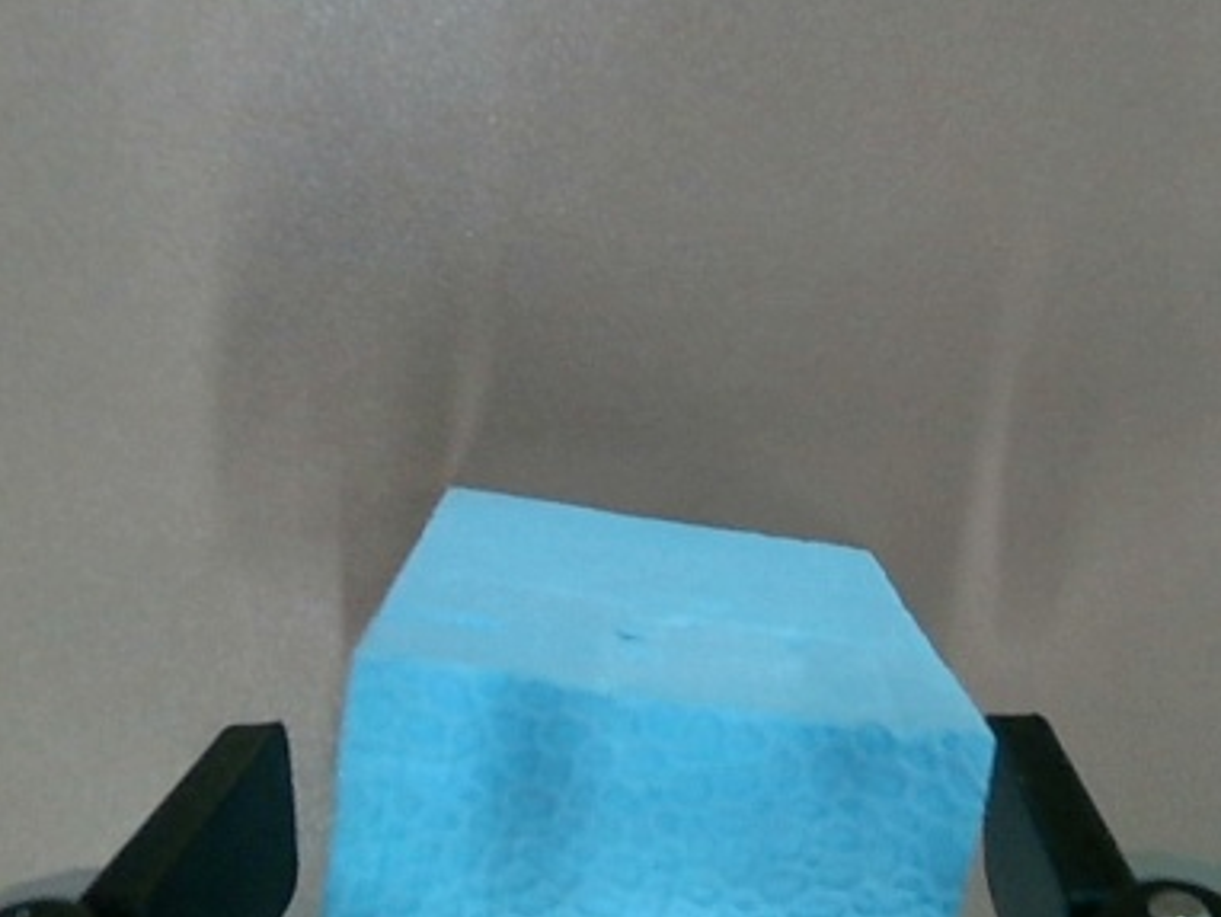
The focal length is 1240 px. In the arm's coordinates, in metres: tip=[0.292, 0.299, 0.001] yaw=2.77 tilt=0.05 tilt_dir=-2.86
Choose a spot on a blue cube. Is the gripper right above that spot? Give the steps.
Blue cube: pixel (640, 790)
Spot straight below the gripper: (639, 745)
Error right in the picture: about 0.001 m
Error up in the picture: about 0.022 m (as if seen from straight overhead; perspective puts the point's pixel below the landing spot)
Picture right, in the arm's axes = (cos(yaw), sin(yaw)) = (cos(2.77), sin(2.77)) = (-0.932, 0.363)
Picture up, in the arm's axes = (-sin(yaw), cos(yaw)) = (-0.363, -0.932)
Move = error right * picture right + error up * picture up = 0.001 * (-0.932, 0.363) + 0.022 * (-0.363, -0.932) = (-0.009, -0.020) m
New position = tip + move = (0.292, 0.299) + (-0.009, -0.020) = (0.283, 0.279) m
Length of the move = sqrt((-0.009)^2 + (-0.020)^2) = 0.022 m
Lined up (within 0.02 m)? 0.022 >= 0.02, so no
